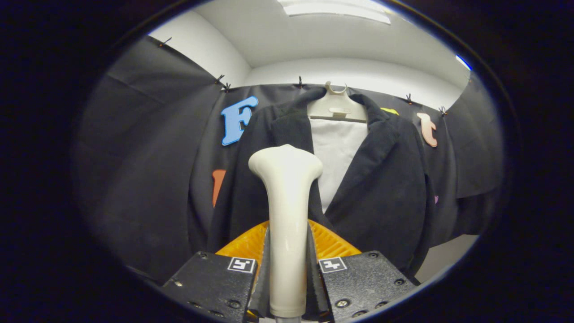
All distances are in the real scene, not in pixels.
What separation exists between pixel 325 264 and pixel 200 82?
115.8 centimetres

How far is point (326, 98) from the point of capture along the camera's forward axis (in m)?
0.257

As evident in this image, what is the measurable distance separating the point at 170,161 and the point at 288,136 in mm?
667

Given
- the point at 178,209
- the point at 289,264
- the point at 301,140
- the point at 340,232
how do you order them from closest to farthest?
the point at 289,264 → the point at 340,232 → the point at 301,140 → the point at 178,209

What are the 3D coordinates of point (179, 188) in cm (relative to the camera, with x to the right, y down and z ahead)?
(-55.2, 14.0, 54.4)

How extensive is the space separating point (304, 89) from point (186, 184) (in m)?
0.949

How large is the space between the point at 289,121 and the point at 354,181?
147 millimetres

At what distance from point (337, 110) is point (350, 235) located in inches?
9.63

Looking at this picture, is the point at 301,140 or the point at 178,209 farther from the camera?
the point at 178,209

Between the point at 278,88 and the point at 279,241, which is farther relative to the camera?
the point at 278,88

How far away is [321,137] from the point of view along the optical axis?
226 mm

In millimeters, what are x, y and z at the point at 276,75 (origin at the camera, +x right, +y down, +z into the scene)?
(-167, -1156, 1335)

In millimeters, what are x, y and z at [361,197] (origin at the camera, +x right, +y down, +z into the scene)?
(100, 55, 185)

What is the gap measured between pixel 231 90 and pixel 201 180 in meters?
0.764

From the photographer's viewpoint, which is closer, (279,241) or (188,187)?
(279,241)

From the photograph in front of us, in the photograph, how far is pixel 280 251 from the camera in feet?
0.307

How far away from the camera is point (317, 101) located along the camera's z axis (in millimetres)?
258

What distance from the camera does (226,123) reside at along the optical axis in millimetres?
780

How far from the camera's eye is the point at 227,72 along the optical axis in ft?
4.140

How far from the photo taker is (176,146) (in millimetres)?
565

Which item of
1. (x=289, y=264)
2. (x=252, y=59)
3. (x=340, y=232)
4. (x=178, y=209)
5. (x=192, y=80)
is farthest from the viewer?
(x=252, y=59)

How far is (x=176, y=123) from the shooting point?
56.4cm

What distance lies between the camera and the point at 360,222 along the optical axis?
16.8 cm
